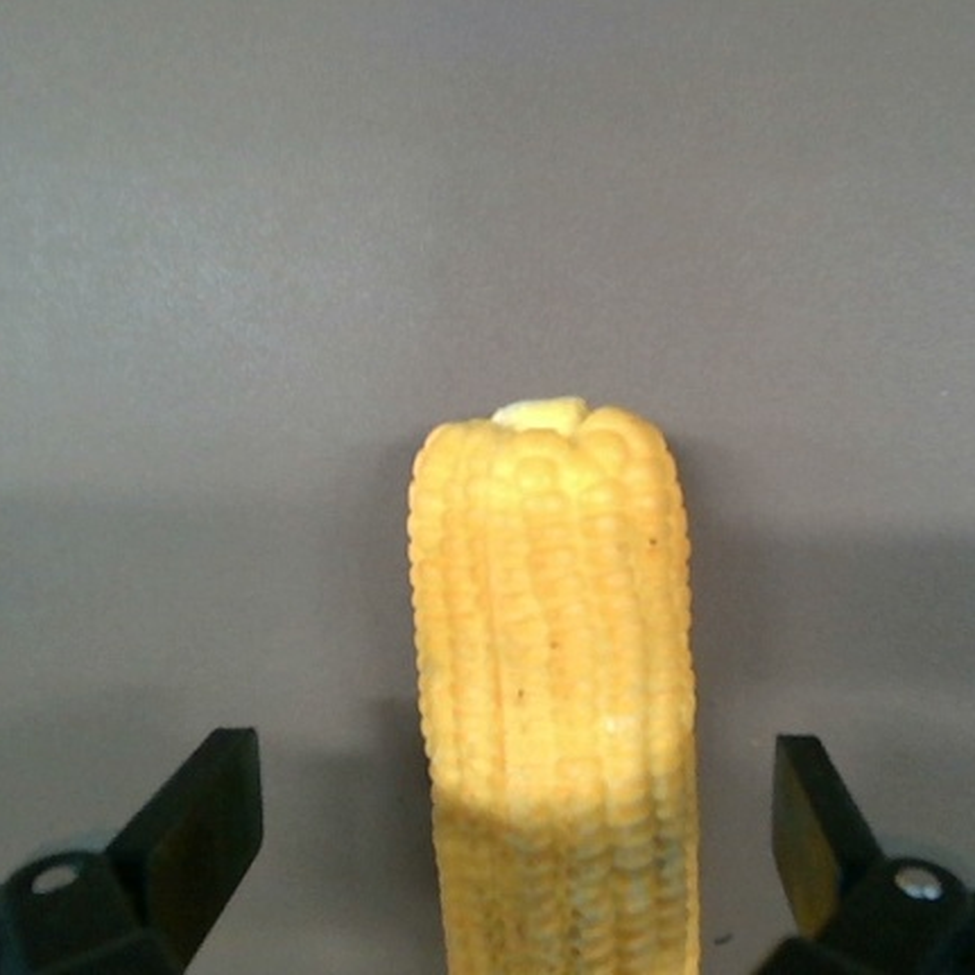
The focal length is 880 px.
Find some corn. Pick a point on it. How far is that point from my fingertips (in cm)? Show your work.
Where the fingertips would meet: pixel (525, 754), depth ≈ 16.4 cm
Corn: pixel (548, 521), depth ≈ 14.1 cm
Ahead = object depth - fingertip depth = 14.1 - 16.4 = -2.3 cm
Right of the fingertips ≈ 0.5 cm
Down from the fingertips ≈ -4.6 cm
Distance = √(ahead² + right² + down²) = √((-2.3)² + 0.5² + (-4.6)²) = 5.2 cm
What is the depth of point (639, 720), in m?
0.143
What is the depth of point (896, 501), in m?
0.184
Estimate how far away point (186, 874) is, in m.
0.121
